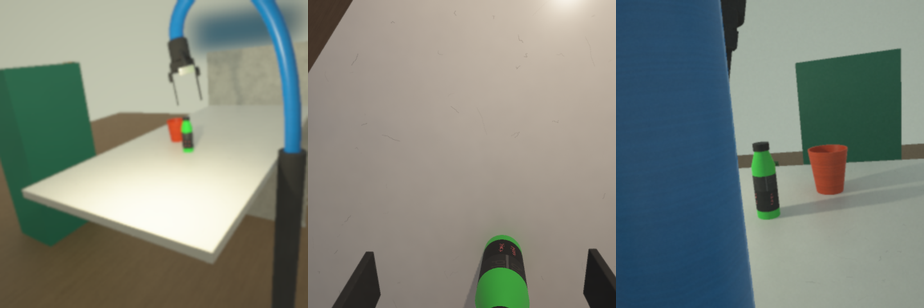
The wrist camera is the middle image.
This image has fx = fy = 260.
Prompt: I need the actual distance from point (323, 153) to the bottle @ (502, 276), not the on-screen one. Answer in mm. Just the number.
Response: 263

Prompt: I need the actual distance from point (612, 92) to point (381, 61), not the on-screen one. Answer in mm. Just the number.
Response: 267

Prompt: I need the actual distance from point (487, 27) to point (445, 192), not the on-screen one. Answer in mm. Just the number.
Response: 198

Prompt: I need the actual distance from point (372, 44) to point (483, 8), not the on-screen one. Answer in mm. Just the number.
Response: 139

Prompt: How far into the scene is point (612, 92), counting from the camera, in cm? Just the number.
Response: 27.8

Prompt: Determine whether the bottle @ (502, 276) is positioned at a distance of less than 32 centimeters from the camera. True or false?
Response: True

